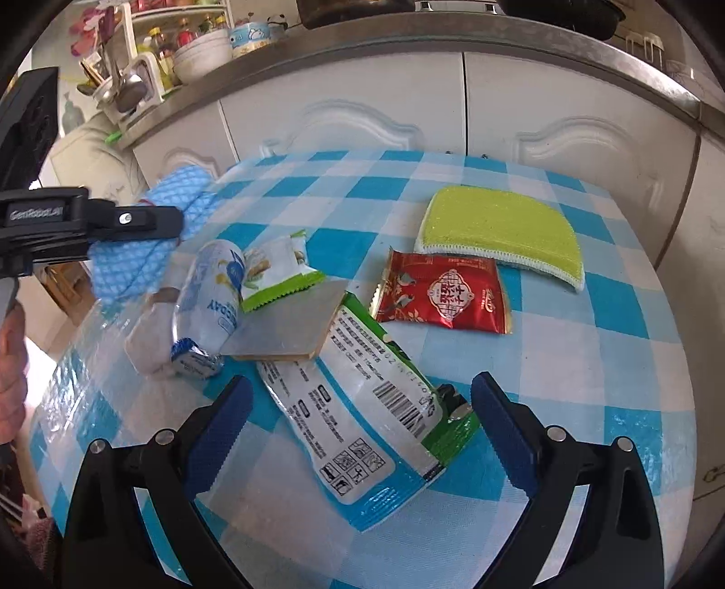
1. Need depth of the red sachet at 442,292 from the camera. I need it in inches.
about 6 inches
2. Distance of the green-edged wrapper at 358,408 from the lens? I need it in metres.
about 0.11 metres
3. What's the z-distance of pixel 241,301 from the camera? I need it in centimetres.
about 17 centimetres
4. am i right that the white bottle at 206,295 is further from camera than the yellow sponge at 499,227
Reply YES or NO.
NO
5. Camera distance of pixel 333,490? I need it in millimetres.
about 97 millimetres
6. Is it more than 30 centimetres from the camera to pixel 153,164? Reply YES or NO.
YES
